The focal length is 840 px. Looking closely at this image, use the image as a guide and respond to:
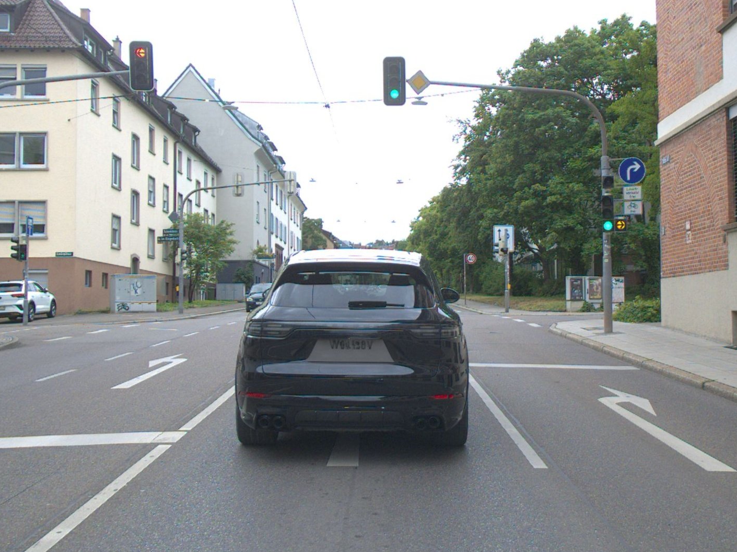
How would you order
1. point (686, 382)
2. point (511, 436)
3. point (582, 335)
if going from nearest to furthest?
1. point (511, 436)
2. point (686, 382)
3. point (582, 335)

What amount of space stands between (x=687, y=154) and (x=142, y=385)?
12640 mm

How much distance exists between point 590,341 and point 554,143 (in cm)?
2707

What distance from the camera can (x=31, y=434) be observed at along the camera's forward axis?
8.18 m

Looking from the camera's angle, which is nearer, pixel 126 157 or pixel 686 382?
pixel 686 382

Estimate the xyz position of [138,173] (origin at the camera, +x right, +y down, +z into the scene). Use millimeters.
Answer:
(-12569, -5367, 46700)

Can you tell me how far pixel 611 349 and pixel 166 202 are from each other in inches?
1630

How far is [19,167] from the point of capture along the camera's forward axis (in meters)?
37.6

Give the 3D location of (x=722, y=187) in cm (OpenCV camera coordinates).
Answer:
(693, -165, 1622)

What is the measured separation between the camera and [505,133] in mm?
44111

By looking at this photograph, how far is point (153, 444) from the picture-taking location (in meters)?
7.44

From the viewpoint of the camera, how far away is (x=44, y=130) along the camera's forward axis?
3771 centimetres

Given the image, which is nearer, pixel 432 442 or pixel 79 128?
pixel 432 442

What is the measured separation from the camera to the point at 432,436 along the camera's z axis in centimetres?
675

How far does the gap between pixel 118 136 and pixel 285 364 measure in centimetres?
3952

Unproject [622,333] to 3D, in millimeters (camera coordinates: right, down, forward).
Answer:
(5674, 1231, 18576)

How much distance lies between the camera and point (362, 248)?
7799 millimetres

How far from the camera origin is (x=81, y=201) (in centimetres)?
3809

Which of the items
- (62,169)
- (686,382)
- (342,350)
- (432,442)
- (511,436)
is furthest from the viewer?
(62,169)

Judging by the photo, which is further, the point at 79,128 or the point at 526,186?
the point at 526,186

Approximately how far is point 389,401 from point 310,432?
68 centimetres

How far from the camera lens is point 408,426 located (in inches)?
254

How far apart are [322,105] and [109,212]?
1776cm
